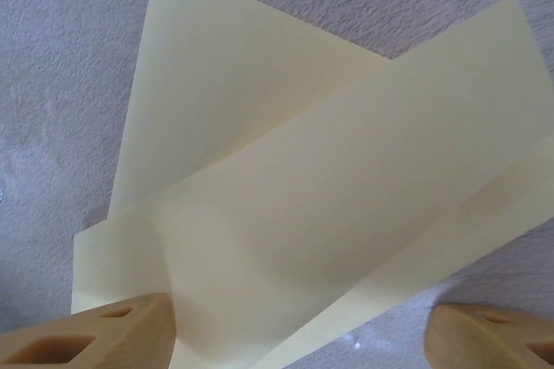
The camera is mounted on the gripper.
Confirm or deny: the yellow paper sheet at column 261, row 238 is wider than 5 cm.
nope
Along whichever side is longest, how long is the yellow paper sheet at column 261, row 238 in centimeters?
9
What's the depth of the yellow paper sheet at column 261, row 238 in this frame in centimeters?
8
